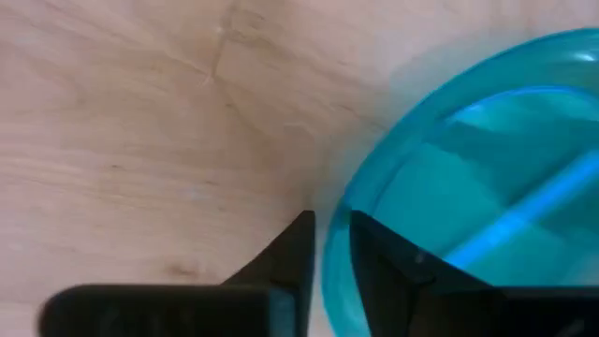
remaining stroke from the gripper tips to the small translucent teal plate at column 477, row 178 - 1.0 centimetres
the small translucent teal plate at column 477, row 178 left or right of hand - Right
